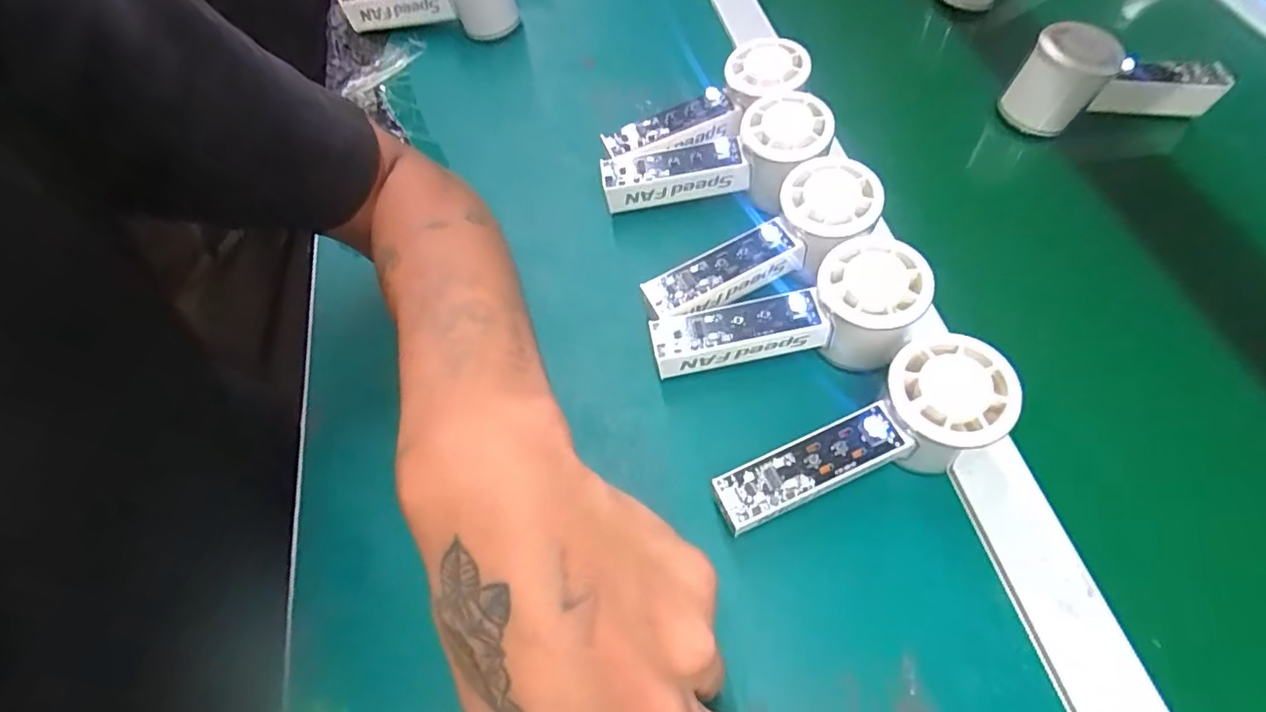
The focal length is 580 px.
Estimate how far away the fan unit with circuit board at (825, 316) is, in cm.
33.4
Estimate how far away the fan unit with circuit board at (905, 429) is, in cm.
29.8
